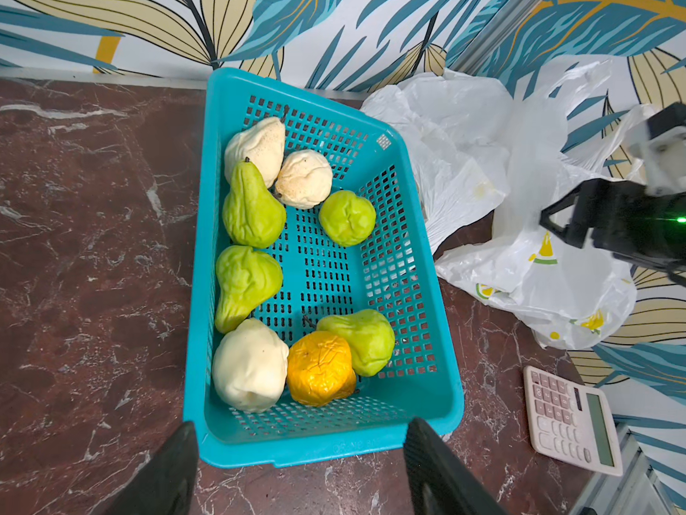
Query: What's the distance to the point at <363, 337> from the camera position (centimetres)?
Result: 34.7 cm
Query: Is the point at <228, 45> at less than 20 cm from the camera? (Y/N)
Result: N
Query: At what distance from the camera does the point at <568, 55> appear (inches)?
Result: 24.2 in
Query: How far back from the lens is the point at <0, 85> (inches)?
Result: 11.2 in
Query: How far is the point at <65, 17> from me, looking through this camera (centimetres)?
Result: 30.6 cm
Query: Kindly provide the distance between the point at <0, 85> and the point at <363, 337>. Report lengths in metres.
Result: 0.465 m
